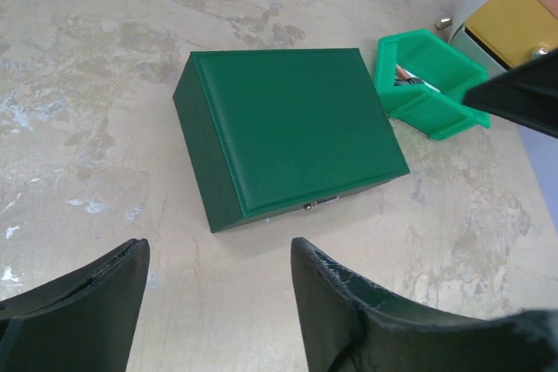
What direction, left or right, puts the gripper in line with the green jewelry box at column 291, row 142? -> right
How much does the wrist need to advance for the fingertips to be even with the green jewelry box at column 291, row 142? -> about 0.177 meters
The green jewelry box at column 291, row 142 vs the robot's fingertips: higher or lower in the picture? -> higher
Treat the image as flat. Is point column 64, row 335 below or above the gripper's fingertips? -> below
